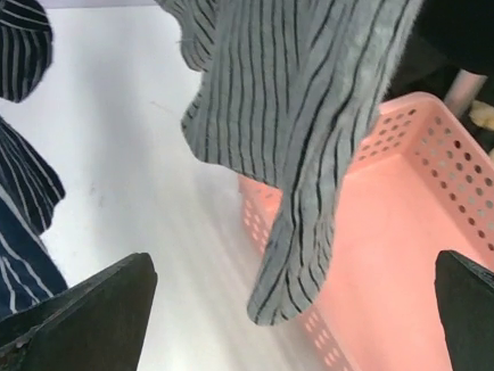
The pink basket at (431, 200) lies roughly 14.6 inches from the fingertips.
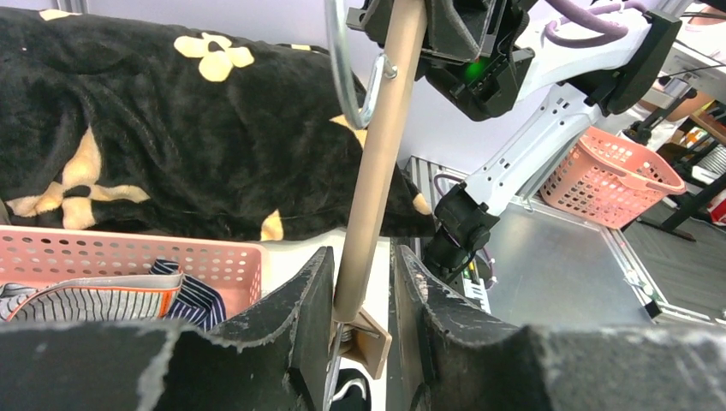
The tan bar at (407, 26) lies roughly 3.4 inches from the fingertips.
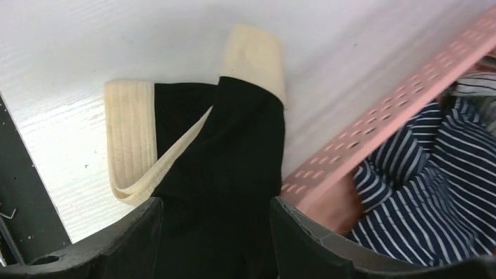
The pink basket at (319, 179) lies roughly 2.6 inches from the fingertips.
